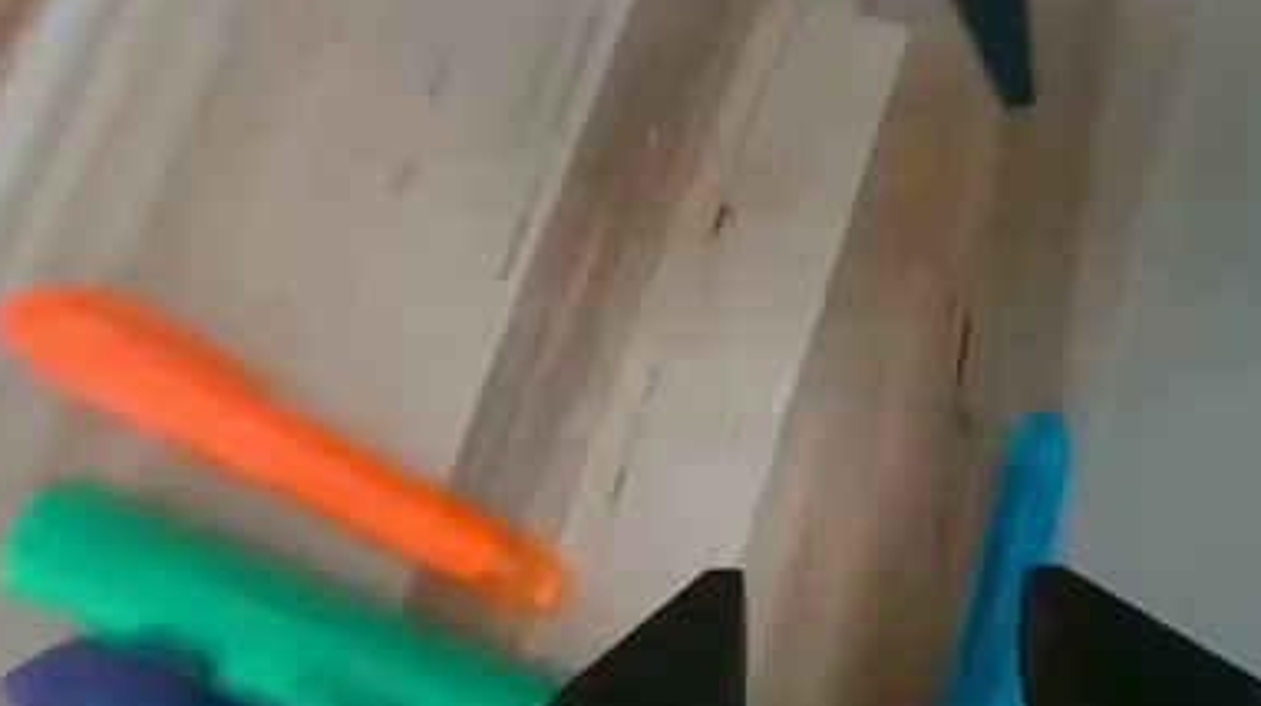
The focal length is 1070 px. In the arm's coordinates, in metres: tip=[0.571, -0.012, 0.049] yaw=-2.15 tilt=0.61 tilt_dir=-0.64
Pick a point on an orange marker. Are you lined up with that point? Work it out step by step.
Orange marker: at (259, 433)
Spot straight below the gripper: (852, 632)
Gap right in the image ≈ -0.084 m
Gap up in the image ≈ 0.025 m
Image right, in the arm's axes = (cos(yaw), sin(yaw)) = (cos(-2.15), sin(-2.15)) = (-0.547, -0.837)
Image up, in the arm's axes = (-sin(yaw), cos(yaw)) = (0.837, -0.547)
Move = gap right · image right + gap up · image up = -0.084 · (-0.547, -0.837) + 0.025 · (0.837, -0.547) = (0.067, 0.057) m
Target = tip + move = (0.571, -0.012) + (0.067, 0.057) = (0.638, 0.045) m
Distance to move = √(0.067² + 0.057²) = 0.088 m
Lined up (within 0.02 m)? 0.088 ≥ 0.02, so no
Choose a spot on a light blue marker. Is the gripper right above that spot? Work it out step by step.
Light blue marker: at (965, 697)
Spot straight below the gripper: (852, 632)
Gap right in the image ≈ 0.015 m
Gap up in the image ≈ -0.009 m
Image right, in the arm's axes = (cos(yaw), sin(yaw)) = (cos(-2.15), sin(-2.15)) = (-0.547, -0.837)
Image up, in the arm's axes = (-sin(yaw), cos(yaw)) = (0.837, -0.547)
Move = gap right · image right + gap up · image up = 0.015 · (-0.547, -0.837) + (-0.009) · (0.837, -0.547) = (-0.016, -0.008) m
Target = tip + move = (0.571, -0.012) + (-0.016, -0.008) = (0.555, -0.020) m
Distance to move = √((-0.016)² + (-0.008)²) = 0.018 m
Lined up (within 0.02 m)? 0.018 < 0.02, so yes
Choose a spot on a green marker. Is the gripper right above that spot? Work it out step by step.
Green marker: at (394, 681)
Spot straight below the gripper: (852, 632)
Gap right in the image ≈ -0.061 m
Gap up in the image ≈ -0.008 m
Image right, in the arm's axes = (cos(yaw), sin(yaw)) = (cos(-2.15), sin(-2.15)) = (-0.547, -0.837)
Image up, in the arm's axes = (-sin(yaw), cos(yaw)) = (0.837, -0.547)
Move = gap right · image right + gap up · image up = -0.061 · (-0.547, -0.837) + (-0.008) · (0.837, -0.547) = (0.027, 0.055) m
Target = tip + move = (0.571, -0.012) + (0.027, 0.055) = (0.598, 0.043) m
Distance to move = √(0.027² + 0.055²) = 0.061 m
Lined up (within 0.02 m)? 0.061 ≥ 0.02, so no
